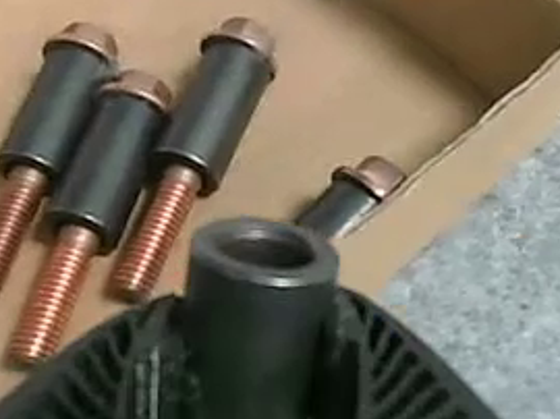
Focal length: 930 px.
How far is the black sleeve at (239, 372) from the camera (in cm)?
12.6
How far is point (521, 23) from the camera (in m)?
0.207
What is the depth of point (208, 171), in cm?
20.7
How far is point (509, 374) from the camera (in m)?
0.185
